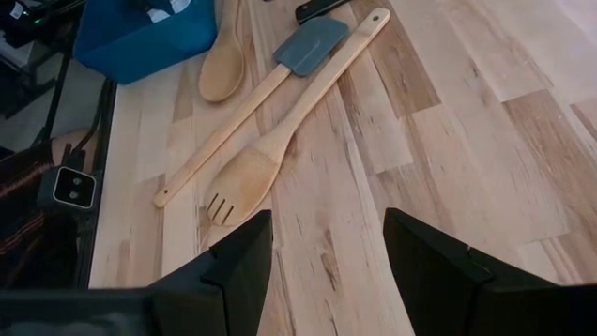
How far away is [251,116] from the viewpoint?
356 millimetres

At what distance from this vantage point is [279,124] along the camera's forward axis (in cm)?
32.8

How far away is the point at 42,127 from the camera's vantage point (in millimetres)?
2194

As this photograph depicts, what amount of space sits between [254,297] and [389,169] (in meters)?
0.218

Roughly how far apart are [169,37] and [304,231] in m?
0.314

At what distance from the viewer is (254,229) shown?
0.087m

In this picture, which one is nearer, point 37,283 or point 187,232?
point 187,232

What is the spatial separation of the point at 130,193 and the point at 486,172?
0.378 meters

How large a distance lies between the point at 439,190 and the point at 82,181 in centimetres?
39.1

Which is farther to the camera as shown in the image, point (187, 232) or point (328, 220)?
point (187, 232)

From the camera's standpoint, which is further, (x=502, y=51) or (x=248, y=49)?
(x=248, y=49)

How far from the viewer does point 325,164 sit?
0.980 ft

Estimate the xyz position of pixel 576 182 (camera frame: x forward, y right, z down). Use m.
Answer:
(0.222, 0.210, 0.011)

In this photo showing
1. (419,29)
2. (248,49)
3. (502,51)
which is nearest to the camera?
(502,51)

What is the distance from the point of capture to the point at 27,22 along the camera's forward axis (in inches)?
24.51

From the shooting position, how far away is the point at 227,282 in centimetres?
6.1

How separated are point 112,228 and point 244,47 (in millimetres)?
279

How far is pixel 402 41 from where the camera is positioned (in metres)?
0.329

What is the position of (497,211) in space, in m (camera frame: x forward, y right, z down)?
(0.232, 0.156, 0.034)

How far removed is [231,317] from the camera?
0.063 m

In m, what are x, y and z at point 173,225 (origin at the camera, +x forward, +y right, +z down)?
(0.328, -0.134, 0.062)

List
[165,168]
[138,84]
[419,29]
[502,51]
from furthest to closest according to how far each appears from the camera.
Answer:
[138,84] → [165,168] → [419,29] → [502,51]

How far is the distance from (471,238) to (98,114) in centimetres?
49.6
